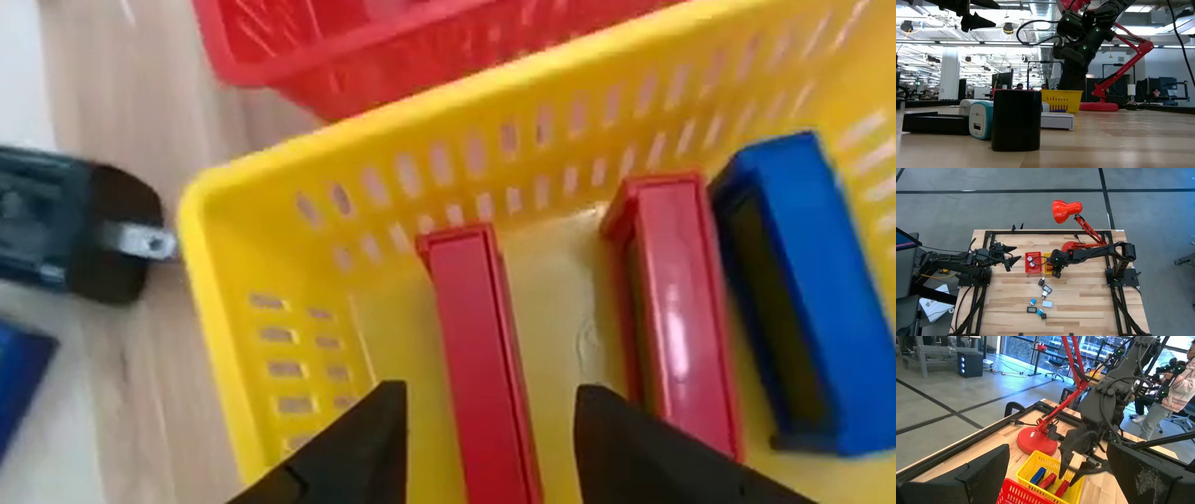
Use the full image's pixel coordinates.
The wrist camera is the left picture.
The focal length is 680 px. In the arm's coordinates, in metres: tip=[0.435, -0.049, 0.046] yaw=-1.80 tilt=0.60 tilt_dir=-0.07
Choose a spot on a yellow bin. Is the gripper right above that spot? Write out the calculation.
Yellow bin: pixel (264, 275)
Spot straight below the gripper: (496, 417)
Offset right in the image ≈ -0.044 m
Offset up in the image ≈ 0.028 m
Image right, in the arm's axes = (cos(yaw), sin(yaw)) = (cos(-1.80), sin(-1.80)) = (-0.227, -0.974)
Image up, in the arm's axes = (-sin(yaw), cos(yaw)) = (0.974, -0.227)
Move = offset right * image right + offset up * image up = -0.044 * (-0.227, -0.974) + 0.028 * (0.974, -0.227) = (0.037, 0.036) m
Target = tip + move = (0.435, -0.049) + (0.037, 0.036) = (0.472, -0.013) m
Distance to move = sqrt(0.037^2 + 0.036^2) = 0.052 m
Lined up (within 0.02 m)? 0.052 >= 0.02, so no
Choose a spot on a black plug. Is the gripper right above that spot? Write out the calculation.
Black plug: pixel (38, 221)
Spot straight below the gripper: (496, 417)
Offset right in the image ≈ -0.100 m
Offset up in the image ≈ 0.043 m
Image right, in the arm's axes = (cos(yaw), sin(yaw)) = (cos(-1.80), sin(-1.80)) = (-0.227, -0.974)
Image up, in the arm's axes = (-sin(yaw), cos(yaw)) = (0.974, -0.227)
Move = offset right * image right + offset up * image up = -0.100 * (-0.227, -0.974) + 0.043 * (0.974, -0.227) = (0.065, 0.088) m
Target = tip + move = (0.435, -0.049) + (0.065, 0.088) = (0.500, 0.039) m
Distance to move = sqrt(0.065^2 + 0.088^2) = 0.109 m
Lined up (within 0.02 m)? 0.109 >= 0.02, so no
